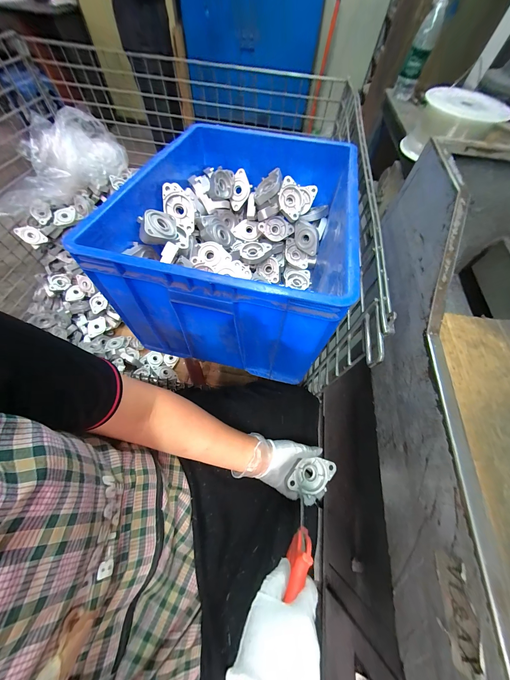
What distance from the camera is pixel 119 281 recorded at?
0.354 m

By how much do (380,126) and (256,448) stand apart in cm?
248.4

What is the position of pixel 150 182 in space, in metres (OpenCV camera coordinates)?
(-0.214, -0.319, 0.463)

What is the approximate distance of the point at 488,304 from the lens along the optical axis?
1.530 ft

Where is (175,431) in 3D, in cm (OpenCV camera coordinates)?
(-11.9, 13.6, 33.9)

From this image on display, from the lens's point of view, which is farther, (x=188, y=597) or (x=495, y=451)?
(x=188, y=597)

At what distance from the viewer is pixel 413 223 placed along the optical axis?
0.375 metres

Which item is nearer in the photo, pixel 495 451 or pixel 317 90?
pixel 495 451

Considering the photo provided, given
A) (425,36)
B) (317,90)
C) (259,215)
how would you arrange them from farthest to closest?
(425,36), (317,90), (259,215)

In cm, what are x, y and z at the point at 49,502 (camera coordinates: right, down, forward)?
(-15.1, 12.0, 16.7)

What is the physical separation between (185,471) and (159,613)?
164 millimetres

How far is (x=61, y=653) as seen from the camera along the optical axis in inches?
6.90

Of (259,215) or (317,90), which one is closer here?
(259,215)

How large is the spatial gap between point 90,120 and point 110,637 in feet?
4.519

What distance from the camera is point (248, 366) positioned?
0.517 metres

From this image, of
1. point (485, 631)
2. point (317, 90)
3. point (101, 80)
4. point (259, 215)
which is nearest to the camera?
point (485, 631)

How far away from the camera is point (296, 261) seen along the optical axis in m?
0.700

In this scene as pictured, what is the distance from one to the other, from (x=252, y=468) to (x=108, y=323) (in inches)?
37.87

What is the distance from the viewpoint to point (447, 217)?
0.999 ft

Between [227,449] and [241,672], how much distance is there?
211mm

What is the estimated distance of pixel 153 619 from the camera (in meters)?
0.301

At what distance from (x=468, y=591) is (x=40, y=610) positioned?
0.338 metres

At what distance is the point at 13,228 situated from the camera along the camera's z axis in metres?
0.871
